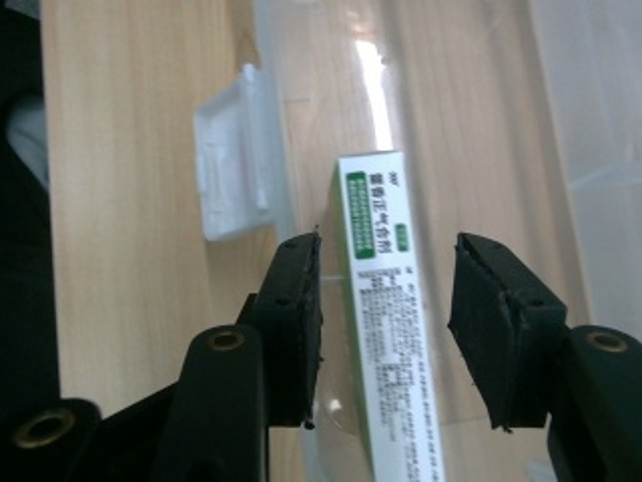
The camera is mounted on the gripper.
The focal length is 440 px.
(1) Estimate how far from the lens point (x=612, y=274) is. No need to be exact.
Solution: 0.27 m.
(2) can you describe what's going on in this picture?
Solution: a black two-fingered gripper is open over a clear plastic container on a light wood table. between its fingers is a long, thin white and green carton with chinese writing on it. the left edge of the view is mostly dark, past the edge of the table.
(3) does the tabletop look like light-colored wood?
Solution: yes, it does
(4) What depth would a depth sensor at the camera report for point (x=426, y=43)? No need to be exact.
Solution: 0.29 m.
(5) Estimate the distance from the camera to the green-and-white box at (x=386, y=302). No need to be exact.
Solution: 0.17 m.
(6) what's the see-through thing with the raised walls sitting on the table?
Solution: a clear plastic bin
